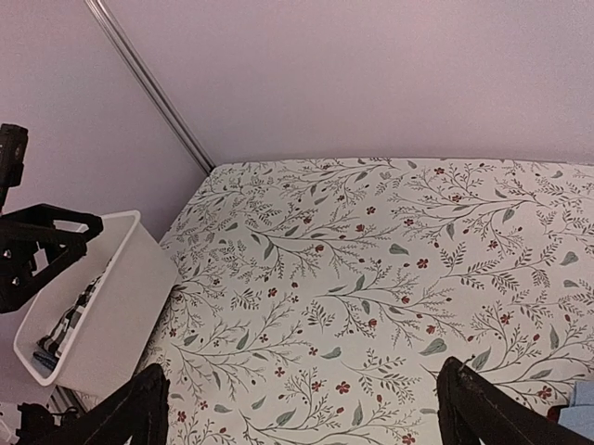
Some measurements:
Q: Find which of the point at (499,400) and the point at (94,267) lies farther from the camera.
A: the point at (94,267)
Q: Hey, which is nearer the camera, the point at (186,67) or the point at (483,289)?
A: the point at (483,289)
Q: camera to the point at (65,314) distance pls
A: 490 millimetres
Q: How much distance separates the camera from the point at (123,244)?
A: 458 millimetres
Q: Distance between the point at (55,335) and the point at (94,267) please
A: 198 millimetres
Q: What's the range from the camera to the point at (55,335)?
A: 465 millimetres
